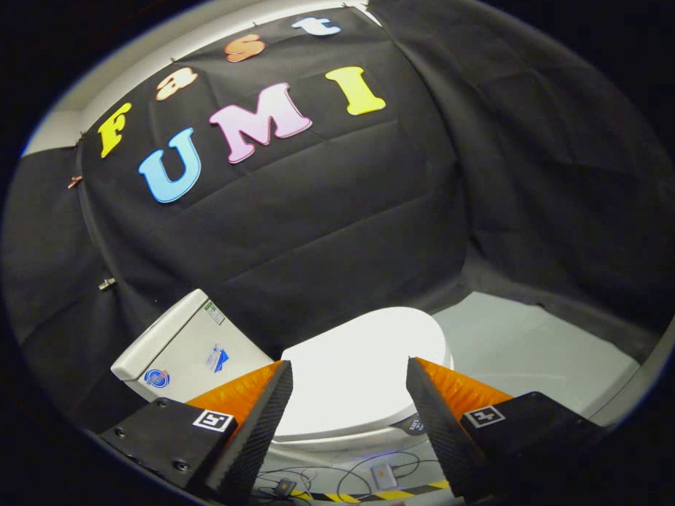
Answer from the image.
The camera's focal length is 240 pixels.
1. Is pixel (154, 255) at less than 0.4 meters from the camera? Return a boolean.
False
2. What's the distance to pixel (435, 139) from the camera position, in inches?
Close to 30.9 inches.
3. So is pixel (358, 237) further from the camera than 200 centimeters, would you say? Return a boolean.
False
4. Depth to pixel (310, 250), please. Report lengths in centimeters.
The depth is 88.2 centimeters.
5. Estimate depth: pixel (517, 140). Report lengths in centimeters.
51.4 centimeters, roughly.
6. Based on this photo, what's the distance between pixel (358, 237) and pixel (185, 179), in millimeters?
748 millimeters or so.
